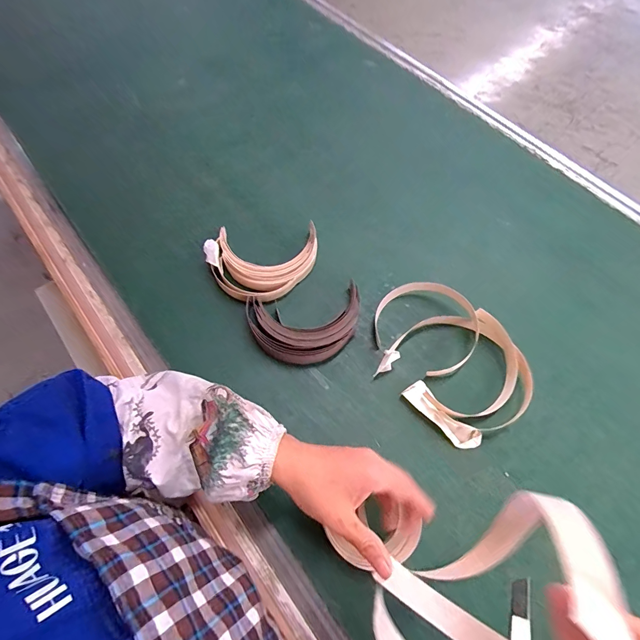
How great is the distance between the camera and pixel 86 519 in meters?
0.24

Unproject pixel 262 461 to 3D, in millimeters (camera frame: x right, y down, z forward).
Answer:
(-49, 121, 306)

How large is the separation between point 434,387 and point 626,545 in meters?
0.27

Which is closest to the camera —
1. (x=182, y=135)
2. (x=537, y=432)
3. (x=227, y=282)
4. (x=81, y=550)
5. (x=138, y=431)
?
(x=81, y=550)

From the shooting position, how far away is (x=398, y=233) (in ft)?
2.13

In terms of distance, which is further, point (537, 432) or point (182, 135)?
point (182, 135)

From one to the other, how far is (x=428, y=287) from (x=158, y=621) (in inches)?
19.63

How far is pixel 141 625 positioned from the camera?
199 millimetres

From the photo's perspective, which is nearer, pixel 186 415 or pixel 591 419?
pixel 186 415

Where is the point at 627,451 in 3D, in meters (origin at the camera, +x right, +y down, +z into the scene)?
(0.402, 0.172, 0.469)

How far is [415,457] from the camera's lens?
0.47 m

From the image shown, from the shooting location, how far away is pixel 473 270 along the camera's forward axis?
0.60m

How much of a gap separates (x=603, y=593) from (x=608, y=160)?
276.5 centimetres

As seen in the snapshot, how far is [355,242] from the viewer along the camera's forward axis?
646 mm

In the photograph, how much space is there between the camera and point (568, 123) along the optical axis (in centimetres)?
221.6

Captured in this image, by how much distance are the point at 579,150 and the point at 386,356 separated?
238.2 centimetres

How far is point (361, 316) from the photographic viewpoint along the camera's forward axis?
0.55m

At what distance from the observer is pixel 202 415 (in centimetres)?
32.7

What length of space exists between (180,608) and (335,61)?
1048mm

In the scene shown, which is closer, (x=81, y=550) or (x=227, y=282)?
(x=81, y=550)

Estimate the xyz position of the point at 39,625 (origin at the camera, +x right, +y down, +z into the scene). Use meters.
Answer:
(-0.142, 0.154, 0.181)

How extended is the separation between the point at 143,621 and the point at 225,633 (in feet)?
0.17

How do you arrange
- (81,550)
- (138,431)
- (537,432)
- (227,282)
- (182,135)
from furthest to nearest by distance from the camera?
(182,135)
(227,282)
(537,432)
(138,431)
(81,550)
